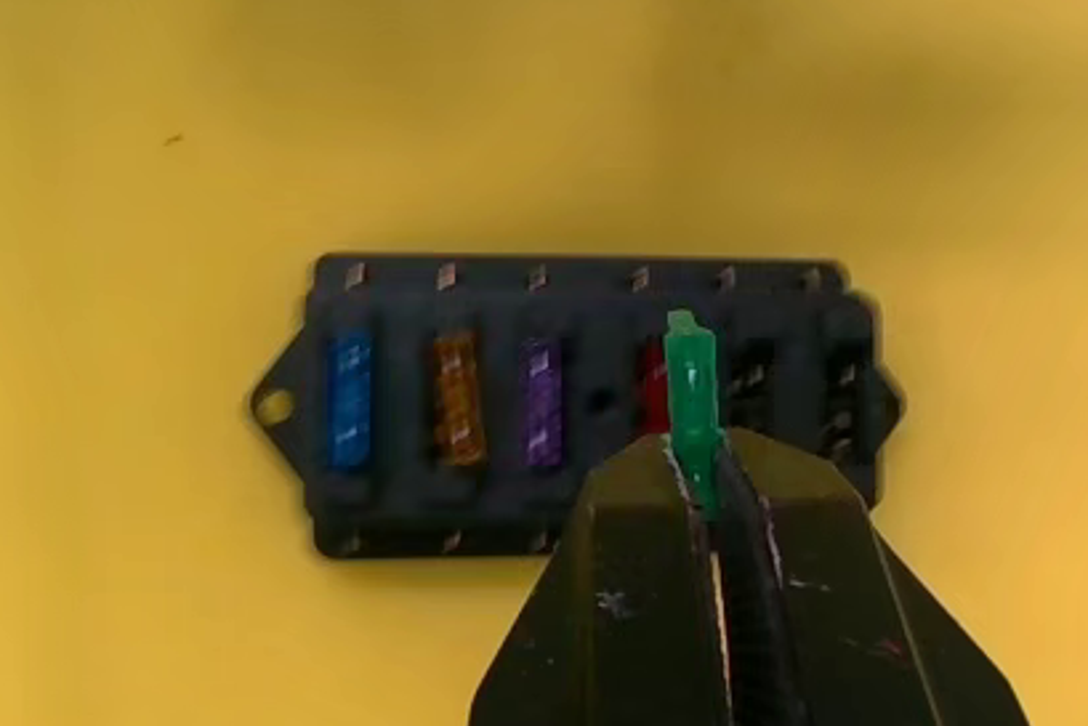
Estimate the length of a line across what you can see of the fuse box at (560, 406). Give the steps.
True size ≈ 10.8 cm
Edge pixels: (248, 406), (903, 406)
Size in the image = 903 - 248 = 655 px
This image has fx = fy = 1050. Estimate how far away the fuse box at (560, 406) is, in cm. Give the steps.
Distance = focal length × true size / size in the image = 1050 × 10.8 / 655 = 17.3 cm
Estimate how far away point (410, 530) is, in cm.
16.5
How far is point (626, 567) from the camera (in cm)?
7.1
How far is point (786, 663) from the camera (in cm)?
6.5
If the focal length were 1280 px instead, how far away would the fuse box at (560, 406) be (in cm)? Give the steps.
Distance = focal length × true size / size in the image = 1280 × 10.8 / 655 = 21.1 cm
